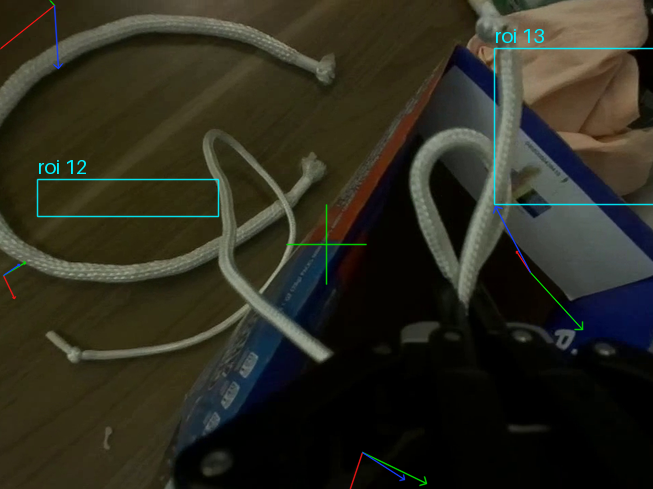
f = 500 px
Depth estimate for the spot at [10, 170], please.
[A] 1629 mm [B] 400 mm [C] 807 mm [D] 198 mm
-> B
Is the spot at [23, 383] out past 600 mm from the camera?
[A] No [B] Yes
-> A
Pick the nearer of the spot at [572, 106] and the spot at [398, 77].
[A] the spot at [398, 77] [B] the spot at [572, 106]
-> B
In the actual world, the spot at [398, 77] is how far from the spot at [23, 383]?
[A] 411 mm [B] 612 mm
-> A
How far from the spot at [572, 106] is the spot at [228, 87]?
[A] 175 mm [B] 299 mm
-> B
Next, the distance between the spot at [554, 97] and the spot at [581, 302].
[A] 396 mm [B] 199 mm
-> B
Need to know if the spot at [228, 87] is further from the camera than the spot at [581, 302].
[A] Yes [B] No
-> A
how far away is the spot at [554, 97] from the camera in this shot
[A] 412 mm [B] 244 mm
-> A
